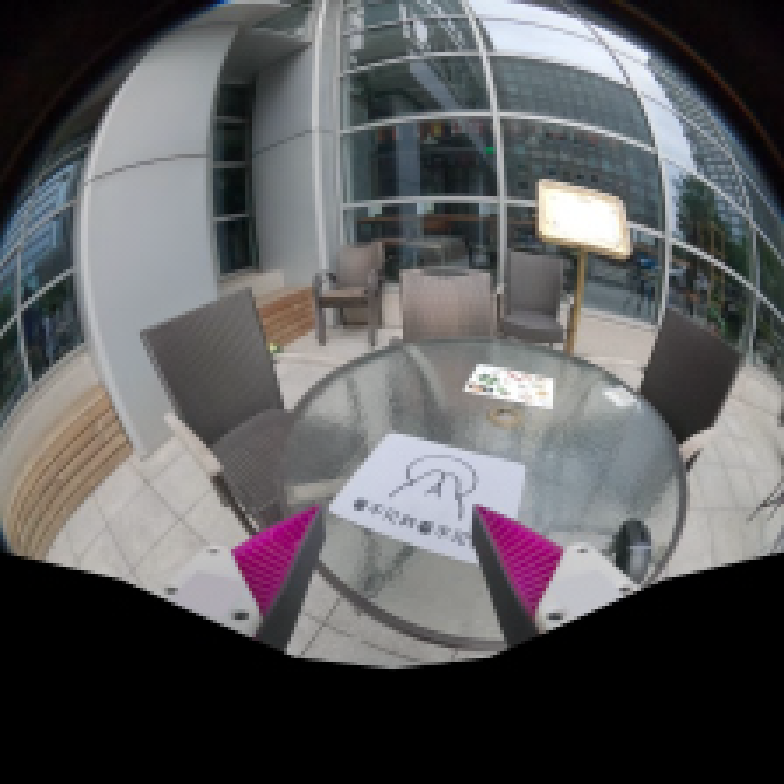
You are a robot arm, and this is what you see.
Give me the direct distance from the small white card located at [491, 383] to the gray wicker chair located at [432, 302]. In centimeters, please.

around 96.0 cm

